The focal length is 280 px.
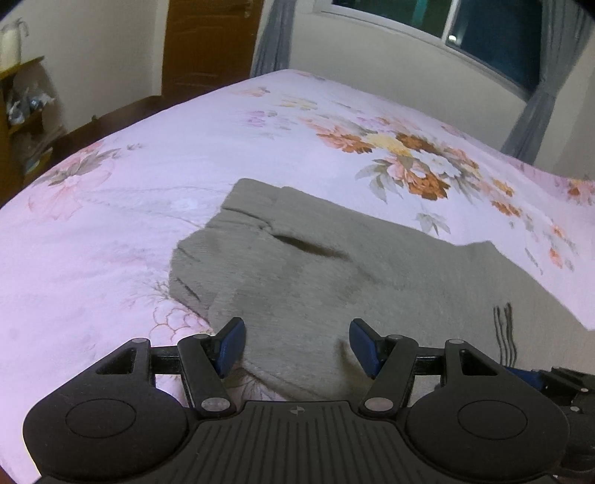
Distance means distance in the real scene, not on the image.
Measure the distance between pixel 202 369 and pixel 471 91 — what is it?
211.6cm

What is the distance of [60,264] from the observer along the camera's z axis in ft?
0.590

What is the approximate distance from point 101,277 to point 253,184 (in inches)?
6.37

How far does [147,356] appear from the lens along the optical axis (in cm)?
8.1

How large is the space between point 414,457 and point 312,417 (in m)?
0.026

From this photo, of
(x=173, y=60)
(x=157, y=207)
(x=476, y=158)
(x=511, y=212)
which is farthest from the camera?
(x=173, y=60)

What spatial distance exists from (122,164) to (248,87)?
508mm

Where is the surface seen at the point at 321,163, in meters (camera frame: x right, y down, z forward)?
(0.035, -0.140, 0.397)

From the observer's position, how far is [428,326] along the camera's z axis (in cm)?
20.9

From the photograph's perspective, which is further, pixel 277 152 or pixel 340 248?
pixel 277 152

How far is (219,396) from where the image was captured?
0.212 ft

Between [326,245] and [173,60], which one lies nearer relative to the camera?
[326,245]

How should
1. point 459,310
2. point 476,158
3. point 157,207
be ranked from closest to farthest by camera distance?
point 459,310 → point 157,207 → point 476,158

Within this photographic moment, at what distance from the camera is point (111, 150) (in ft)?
1.016

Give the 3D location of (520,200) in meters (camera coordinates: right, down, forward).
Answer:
(0.601, -0.153, 0.558)

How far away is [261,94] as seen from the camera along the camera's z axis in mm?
617

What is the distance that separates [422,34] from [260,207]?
194.1cm

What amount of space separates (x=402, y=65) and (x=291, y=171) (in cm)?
170.4

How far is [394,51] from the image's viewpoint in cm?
136.6

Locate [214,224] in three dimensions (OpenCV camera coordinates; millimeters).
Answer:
(-65, -26, 208)

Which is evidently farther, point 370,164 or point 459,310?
point 370,164

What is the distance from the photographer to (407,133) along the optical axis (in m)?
0.653

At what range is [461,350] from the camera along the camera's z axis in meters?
0.085
